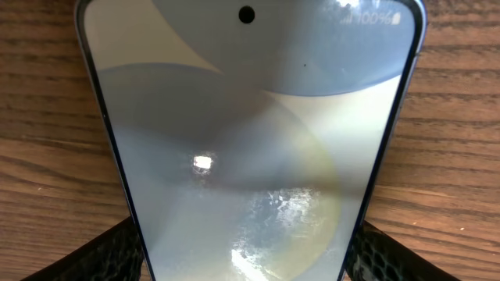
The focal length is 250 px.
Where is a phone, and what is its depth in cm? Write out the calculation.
Position in the image: (251, 87)
Endpoints: (109, 140), (388, 140)
Size in the image = 388 - 109 = 279 px
Real size ~ 7.7 cm
Depth = focal length * real size / size in the image = 250 * 7.7 / 279 = 6.9 cm
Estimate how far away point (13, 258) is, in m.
0.11
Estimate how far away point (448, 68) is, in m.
0.07
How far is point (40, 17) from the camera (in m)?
0.06
